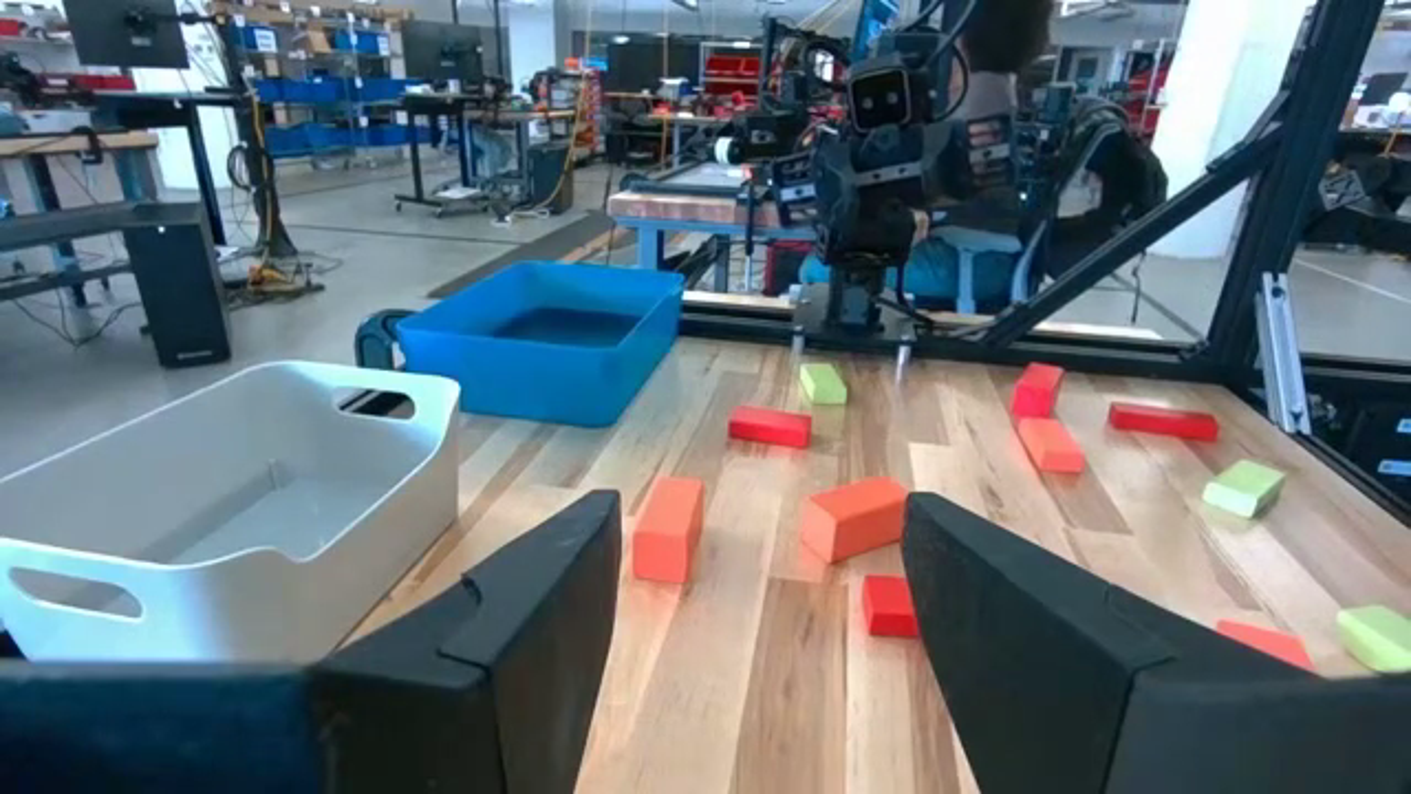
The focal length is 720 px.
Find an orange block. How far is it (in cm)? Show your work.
Position in the image: (854, 510)
Edges: (844, 485), (864, 550)
Span in the image = sqrt((864 - 844)**2 + (550 - 485)**2) = 68 px
Physical span ~ 3.9 cm
Depth = focal length * physical span / span in the image = 720 * 3.9 / 68 = 41.3 cm
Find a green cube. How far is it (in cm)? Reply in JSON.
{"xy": [1242, 492], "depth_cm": 46.4}
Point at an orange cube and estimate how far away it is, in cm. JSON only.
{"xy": [1054, 453], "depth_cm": 51.6}
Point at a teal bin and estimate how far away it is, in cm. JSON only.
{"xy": [596, 312], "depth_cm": 78.1}
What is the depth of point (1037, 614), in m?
0.071
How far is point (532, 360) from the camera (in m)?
0.534
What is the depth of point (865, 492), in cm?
42.0
